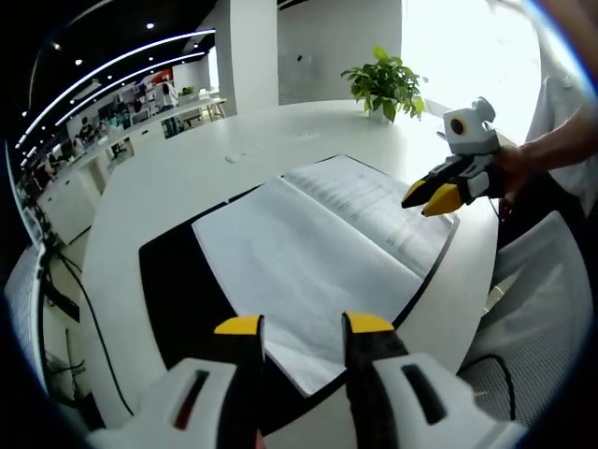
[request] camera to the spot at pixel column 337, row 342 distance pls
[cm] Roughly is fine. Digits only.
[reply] 16
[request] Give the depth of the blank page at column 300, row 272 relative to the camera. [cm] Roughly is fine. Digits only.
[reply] 22
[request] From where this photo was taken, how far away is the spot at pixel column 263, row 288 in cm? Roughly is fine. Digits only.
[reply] 21
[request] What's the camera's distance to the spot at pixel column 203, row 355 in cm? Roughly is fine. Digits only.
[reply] 6
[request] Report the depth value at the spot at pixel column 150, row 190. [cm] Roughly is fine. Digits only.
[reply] 39
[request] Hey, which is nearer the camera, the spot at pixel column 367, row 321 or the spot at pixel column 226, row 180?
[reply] spot at pixel column 367, row 321
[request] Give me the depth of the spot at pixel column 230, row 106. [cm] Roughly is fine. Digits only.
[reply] 236
